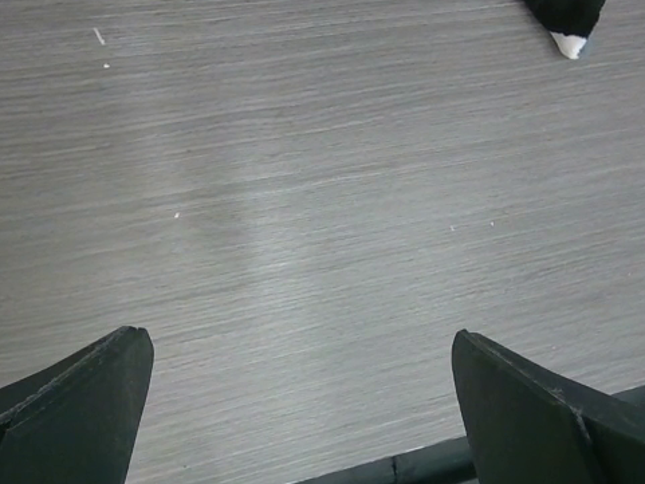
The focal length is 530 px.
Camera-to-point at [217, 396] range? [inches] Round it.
15
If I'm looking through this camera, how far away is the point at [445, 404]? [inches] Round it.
17
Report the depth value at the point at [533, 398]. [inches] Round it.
4
